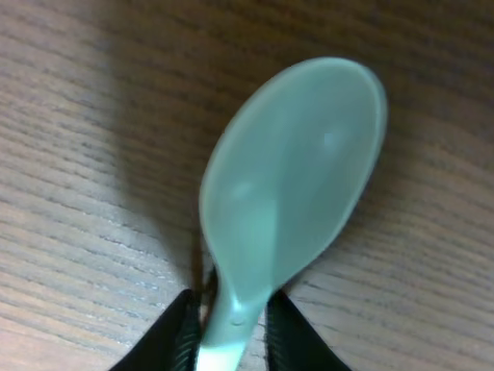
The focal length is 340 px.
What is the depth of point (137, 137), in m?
0.078
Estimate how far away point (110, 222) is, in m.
0.090
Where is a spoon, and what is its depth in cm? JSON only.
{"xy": [297, 151], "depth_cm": 7.2}
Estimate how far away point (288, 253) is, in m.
0.084
